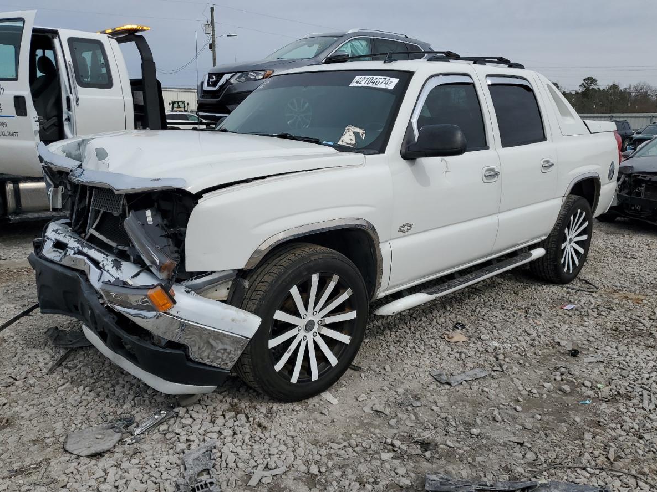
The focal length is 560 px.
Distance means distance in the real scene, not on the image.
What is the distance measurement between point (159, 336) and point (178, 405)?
68 centimetres

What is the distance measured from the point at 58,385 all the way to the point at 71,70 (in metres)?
4.00

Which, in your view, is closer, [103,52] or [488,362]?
[488,362]

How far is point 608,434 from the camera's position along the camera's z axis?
9.76ft

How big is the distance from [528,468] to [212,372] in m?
1.59

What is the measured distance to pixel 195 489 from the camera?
2.43m

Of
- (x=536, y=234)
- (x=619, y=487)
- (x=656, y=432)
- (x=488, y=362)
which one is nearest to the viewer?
(x=619, y=487)

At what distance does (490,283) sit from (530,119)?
1.62 meters

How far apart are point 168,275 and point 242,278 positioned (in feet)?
1.30

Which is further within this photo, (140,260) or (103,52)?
(103,52)

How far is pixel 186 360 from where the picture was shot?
8.71 ft

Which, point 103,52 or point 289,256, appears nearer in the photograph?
point 289,256

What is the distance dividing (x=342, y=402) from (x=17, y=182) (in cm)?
486

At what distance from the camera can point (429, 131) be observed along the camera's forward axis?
3.31 metres

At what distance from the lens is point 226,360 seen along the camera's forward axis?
2.73m

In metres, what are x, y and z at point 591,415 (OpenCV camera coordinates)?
(1.49, 0.96, 3.16)

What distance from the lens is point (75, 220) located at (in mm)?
3286

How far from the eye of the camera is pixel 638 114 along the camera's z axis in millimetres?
45075

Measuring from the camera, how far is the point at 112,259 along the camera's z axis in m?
2.78

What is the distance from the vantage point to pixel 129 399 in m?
3.14

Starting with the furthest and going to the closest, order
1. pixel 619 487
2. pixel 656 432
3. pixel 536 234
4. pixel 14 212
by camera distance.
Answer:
pixel 14 212 > pixel 536 234 > pixel 656 432 > pixel 619 487

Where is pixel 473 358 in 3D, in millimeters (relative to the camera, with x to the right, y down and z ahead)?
(1004, 777, 3869)

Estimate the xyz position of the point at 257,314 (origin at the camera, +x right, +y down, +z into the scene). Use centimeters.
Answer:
(-35, 34, 276)
